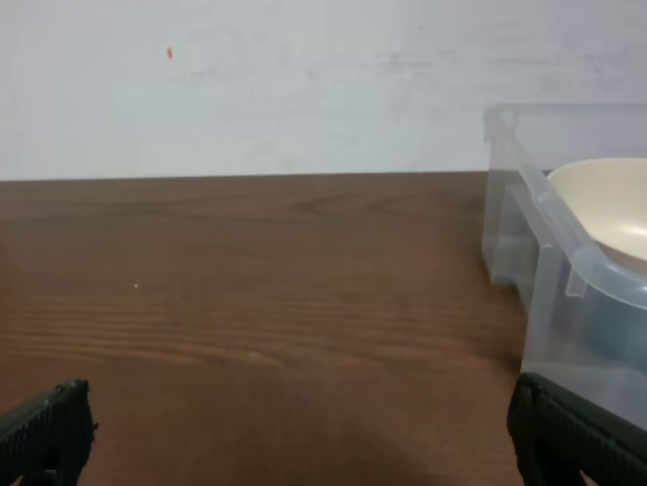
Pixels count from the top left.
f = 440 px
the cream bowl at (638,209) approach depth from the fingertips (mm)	263
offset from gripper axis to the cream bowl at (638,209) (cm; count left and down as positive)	-29, 6
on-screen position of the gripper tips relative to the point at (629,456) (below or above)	above
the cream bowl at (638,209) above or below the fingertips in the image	above
